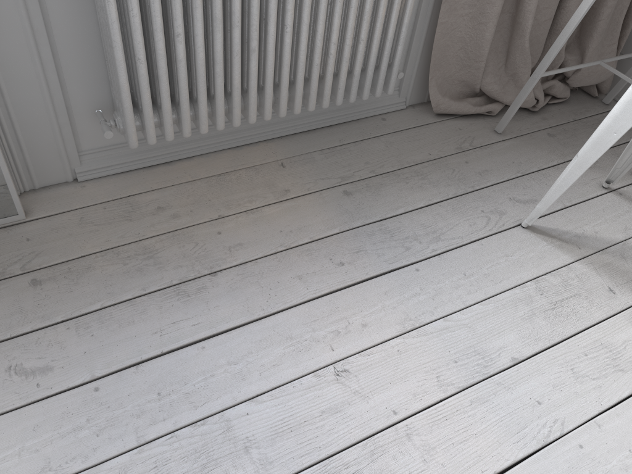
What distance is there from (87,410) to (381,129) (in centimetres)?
124

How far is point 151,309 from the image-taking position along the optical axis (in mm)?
1246

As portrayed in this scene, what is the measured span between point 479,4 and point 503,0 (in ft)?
0.23

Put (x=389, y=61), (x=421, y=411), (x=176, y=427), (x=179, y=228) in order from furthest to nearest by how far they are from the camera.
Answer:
(x=389, y=61), (x=179, y=228), (x=421, y=411), (x=176, y=427)

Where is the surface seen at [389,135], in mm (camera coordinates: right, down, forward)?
(245, -333, 1830)

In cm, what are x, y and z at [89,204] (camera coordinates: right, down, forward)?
(-61, -8, 146)

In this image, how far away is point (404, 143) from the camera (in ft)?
5.92

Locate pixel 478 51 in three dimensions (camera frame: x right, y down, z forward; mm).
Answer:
(534, -602, 1796)

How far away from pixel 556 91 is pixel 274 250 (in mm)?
1324

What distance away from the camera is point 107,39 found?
1.25 metres

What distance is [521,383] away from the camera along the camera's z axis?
3.97 ft

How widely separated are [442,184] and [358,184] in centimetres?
26

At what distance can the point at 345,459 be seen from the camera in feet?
3.45

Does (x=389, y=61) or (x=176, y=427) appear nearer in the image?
(x=176, y=427)

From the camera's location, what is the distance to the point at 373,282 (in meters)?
1.37

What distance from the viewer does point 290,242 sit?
144 centimetres

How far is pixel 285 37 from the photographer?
1.41m

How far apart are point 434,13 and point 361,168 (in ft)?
1.81

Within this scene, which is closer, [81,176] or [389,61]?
[81,176]

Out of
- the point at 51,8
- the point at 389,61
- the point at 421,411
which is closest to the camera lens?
the point at 421,411

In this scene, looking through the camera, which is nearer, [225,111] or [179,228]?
[179,228]

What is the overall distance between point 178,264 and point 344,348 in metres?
0.46

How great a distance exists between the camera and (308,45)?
151cm
